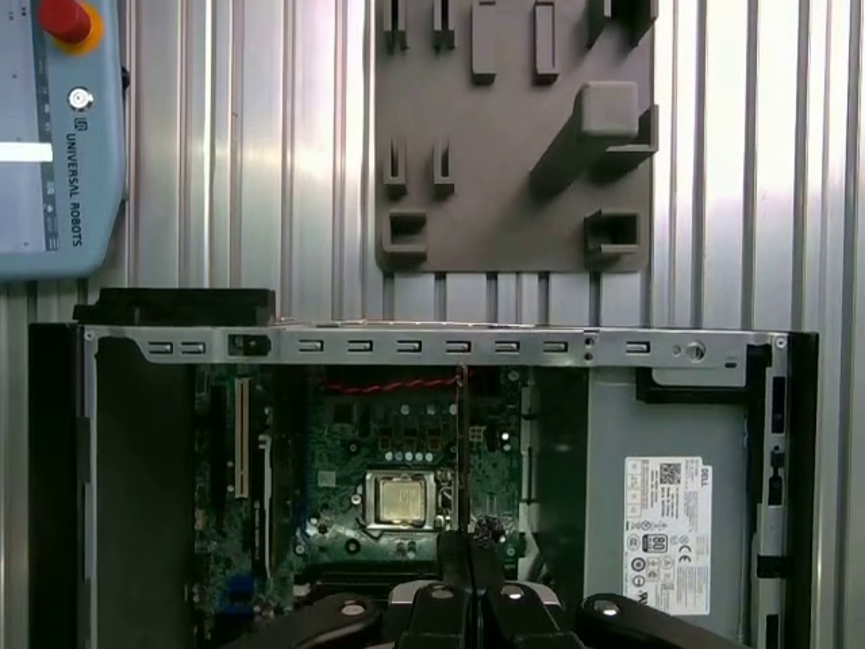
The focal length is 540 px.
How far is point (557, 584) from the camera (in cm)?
31.4
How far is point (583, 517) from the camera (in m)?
0.263
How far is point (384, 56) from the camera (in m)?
0.402
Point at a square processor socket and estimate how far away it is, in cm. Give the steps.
Pixel: (398, 496)
Endpoints: (365, 499), (434, 502)
Size in the image = sqrt((434 - 365)^2 + (502 - 499)^2) = 69 px
True size ≈ 5.1 cm
Depth = focal length * true size / size in the image = 540 * 5.1 / 69 = 39.9 cm
